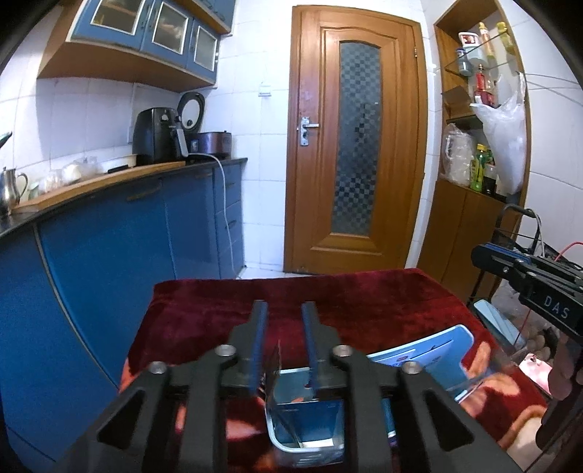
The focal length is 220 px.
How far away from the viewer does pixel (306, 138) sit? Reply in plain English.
Roughly 120.7 centimetres.

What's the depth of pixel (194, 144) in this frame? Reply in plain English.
Looks like 107.2 centimetres.

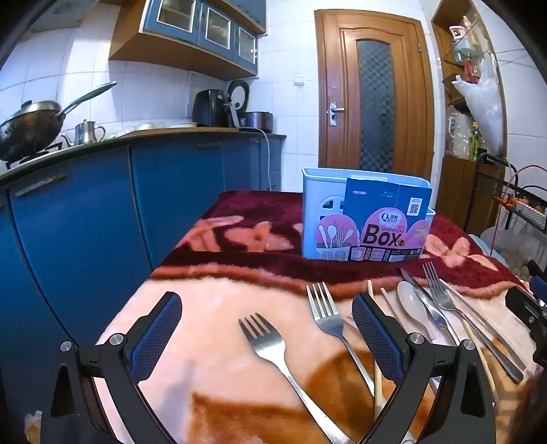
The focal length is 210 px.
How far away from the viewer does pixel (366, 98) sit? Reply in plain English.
Roughly 113.1 centimetres.

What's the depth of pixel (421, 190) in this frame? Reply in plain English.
Looks like 20.3 centimetres.

